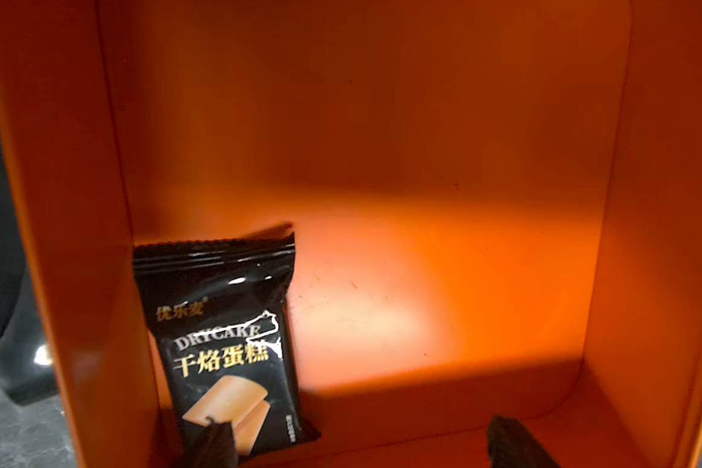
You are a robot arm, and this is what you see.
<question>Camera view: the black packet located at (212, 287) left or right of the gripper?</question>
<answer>left</answer>
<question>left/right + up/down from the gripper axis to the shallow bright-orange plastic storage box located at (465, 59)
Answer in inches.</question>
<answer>right: 1.4 inches, up: 2.7 inches</answer>
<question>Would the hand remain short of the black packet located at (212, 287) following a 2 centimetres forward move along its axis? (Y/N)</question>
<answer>Y</answer>
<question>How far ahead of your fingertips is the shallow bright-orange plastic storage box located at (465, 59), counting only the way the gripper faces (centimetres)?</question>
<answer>~8.9 centimetres</answer>
